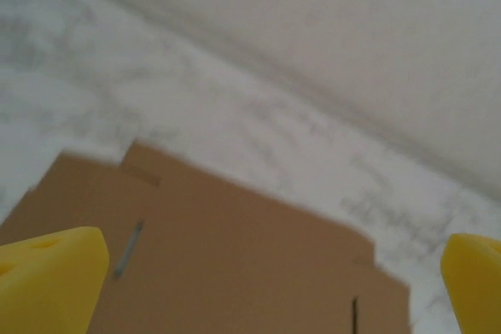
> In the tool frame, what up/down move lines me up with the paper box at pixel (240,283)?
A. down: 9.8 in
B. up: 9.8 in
A.
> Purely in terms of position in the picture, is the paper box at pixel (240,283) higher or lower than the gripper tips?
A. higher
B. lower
B.
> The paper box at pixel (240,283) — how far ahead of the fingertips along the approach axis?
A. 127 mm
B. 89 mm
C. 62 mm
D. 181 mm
D.
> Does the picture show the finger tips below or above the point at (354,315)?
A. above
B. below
A.
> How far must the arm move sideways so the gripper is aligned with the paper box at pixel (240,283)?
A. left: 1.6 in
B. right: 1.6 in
A.
